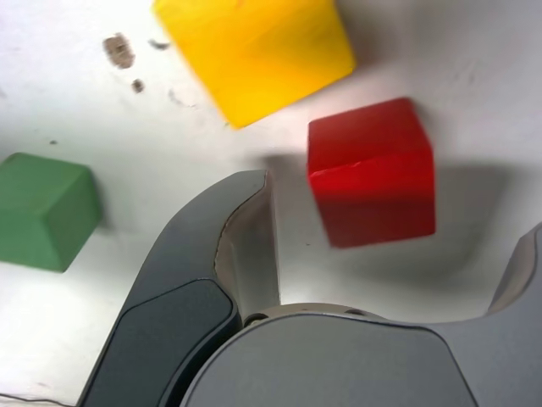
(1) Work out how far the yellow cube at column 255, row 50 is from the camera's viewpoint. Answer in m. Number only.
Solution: 0.086
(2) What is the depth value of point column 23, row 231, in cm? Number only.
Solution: 14.9
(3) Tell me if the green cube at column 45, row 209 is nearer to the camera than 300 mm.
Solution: Yes.
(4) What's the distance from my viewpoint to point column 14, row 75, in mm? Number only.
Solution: 141
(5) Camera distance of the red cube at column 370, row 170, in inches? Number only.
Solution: 4.3
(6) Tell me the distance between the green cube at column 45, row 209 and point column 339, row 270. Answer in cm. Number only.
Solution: 15.9
